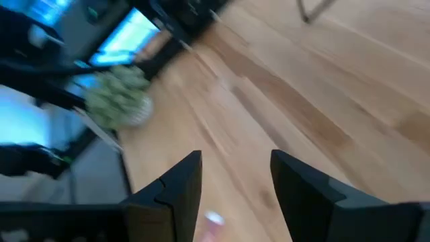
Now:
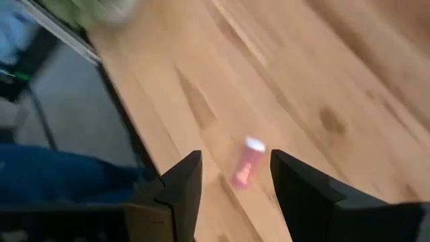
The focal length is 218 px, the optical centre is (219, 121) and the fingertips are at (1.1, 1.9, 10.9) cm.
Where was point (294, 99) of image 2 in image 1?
[244, 183]
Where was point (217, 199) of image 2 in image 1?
out of view
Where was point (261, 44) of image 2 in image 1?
[223, 142]
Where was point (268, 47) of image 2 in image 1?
[228, 144]
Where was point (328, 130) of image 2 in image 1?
[266, 207]
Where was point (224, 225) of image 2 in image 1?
out of view
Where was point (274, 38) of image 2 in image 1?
[233, 140]
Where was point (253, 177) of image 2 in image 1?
out of view
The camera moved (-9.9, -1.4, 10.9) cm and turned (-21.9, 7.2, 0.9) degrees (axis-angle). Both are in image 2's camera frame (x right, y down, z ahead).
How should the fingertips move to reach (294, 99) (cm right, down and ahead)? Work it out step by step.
Same point in image 1: (244, 183)
Lens distortion: small
With the camera's turn undone = (244, 183) rotated by (21.9, -7.2, -0.9) degrees = (216, 98)
Disparity in x = 216 - 294 = -78 px
Pixels from centre = 216 - 219 = -3 px
Depth = (focal length * move right - pixels from centre * move ahead) / disparity = (218 * (-9.9) - (-3) * 10.9) / (-78) = (-2158.2 - (-32.7)) / (-78) = -2125.5 / (-78) = 27.2 cm
Right of the camera = (x - centre x) * depth / focal length = (294 - 219) * 27.2 / 218 = 9.4 cm
Down from the camera = (y - centre y) * depth / focal length = (99 - 121) * 27.2 / 218 = -2.7 cm
Offset = (right, down, depth) - fingertips = (9.4, -2.7, 27.2) - (1.1, 1.9, 10.9) = (8.3, -4.6, 16.3) cm
Between the fingers? no
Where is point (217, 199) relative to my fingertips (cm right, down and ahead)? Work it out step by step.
Same point in image 1: out of view, so can't triangulate
Depth: about 31.0 cm
Right of the camera = (x - centre x) * depth / focal length = (217 - 219) * 31.0 / 218 = -0.3 cm
Down from the camera = (y - centre y) * depth / focal length = (199 - 121) * 31.0 / 218 = 11.1 cm
Offset = (right, down, depth) - fingertips = (-0.3, 11.1, 31.0) - (1.1, 1.9, 10.9) = (-1.4, 9.2, 20.1) cm
Between the fingers? no
